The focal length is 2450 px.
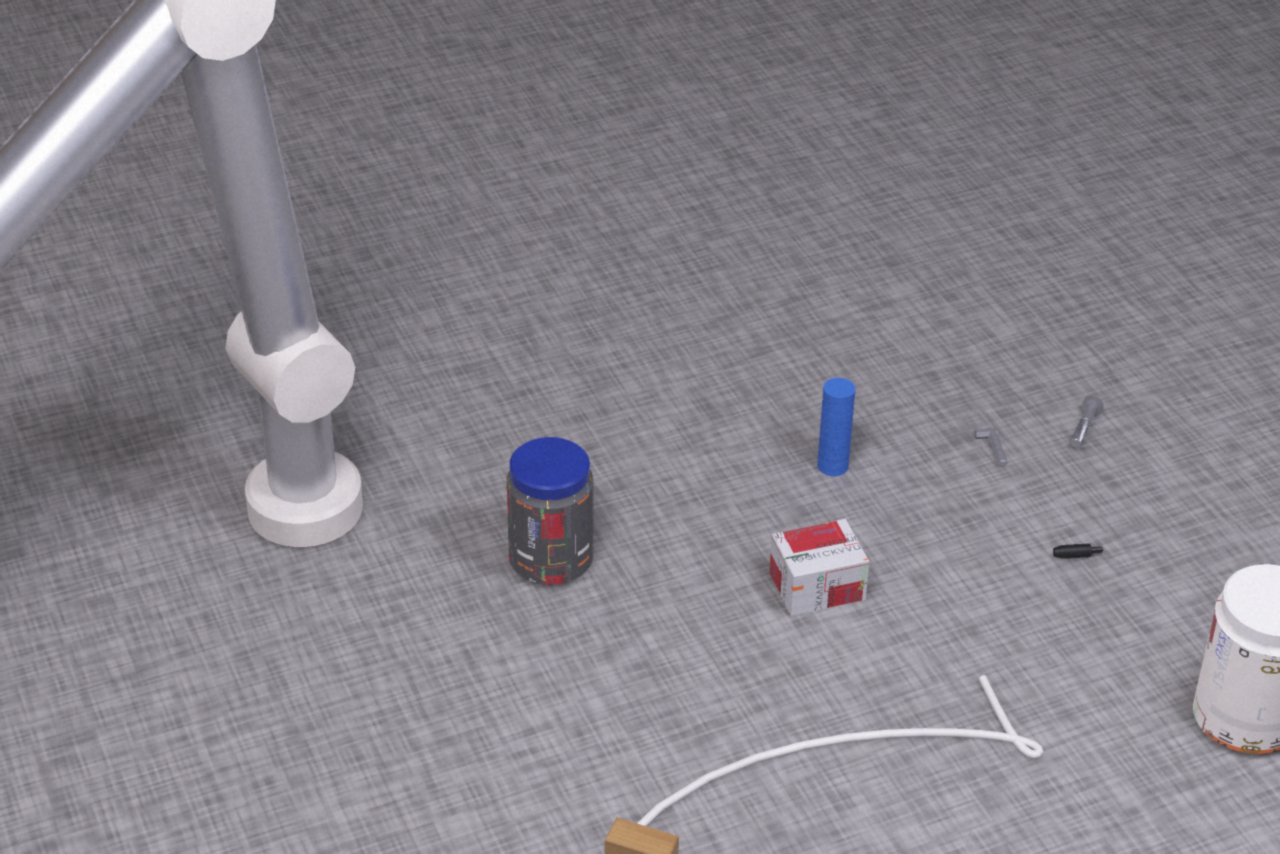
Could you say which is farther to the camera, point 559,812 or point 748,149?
point 748,149

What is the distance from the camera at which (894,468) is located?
217.0cm

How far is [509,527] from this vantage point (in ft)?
6.671

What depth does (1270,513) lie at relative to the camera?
213.1 cm

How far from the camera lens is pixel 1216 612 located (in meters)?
1.873

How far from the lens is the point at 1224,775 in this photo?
6.227 feet

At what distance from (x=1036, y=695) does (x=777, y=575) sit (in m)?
0.237

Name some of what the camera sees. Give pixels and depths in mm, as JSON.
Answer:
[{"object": "jar", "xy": [550, 511], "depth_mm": 1990}]

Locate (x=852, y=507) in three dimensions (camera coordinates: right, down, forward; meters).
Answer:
(0.185, 0.070, 2.130)

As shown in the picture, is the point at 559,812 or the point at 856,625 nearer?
the point at 559,812

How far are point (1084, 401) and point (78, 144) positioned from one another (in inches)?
37.72

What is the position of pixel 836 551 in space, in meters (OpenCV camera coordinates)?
(0.162, 0.103, 2.020)

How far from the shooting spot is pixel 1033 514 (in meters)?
2.126

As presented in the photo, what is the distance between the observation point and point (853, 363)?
2283 millimetres

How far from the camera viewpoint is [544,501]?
6.524ft

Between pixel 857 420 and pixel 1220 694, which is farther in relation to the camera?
pixel 857 420

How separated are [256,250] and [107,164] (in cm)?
68.9

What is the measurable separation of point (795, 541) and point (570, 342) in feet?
1.241
